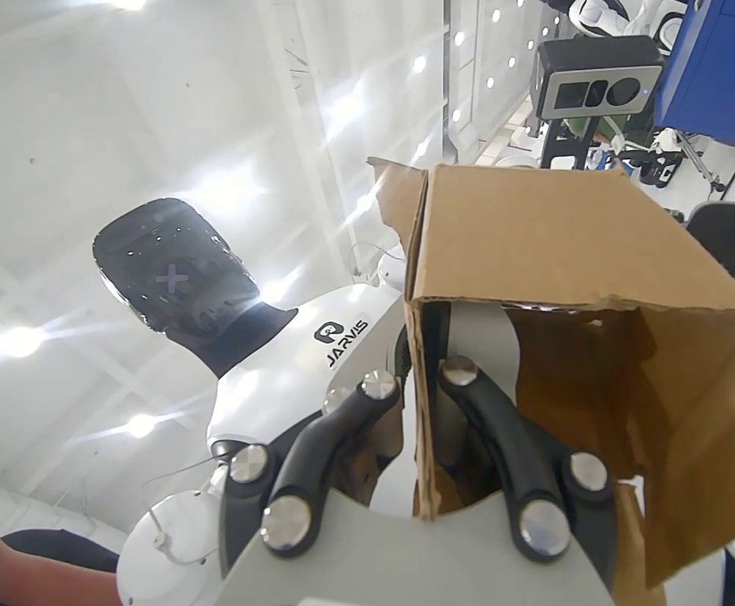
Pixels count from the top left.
### Give the depth of pixel [239, 277] relative to the camera. Answer in cm.
Maybe 53.6 centimetres.

### Identify whichever of pixel [598, 50] and pixel [265, 452] lies farther from the camera.
Pixel [598, 50], it's more distant.

### Hey, which is nearer the camera, pixel [492, 238] or pixel [632, 74]?
pixel [492, 238]

### Depth reading at pixel [406, 338] (cm)?
Depth: 10.1 centimetres.

### Depth to pixel [502, 264], please. Answer in cm.
That's 8.6 centimetres.

### dist pixel [502, 264] to pixel [632, 74] (cm)?
I'd say 17.4 centimetres.

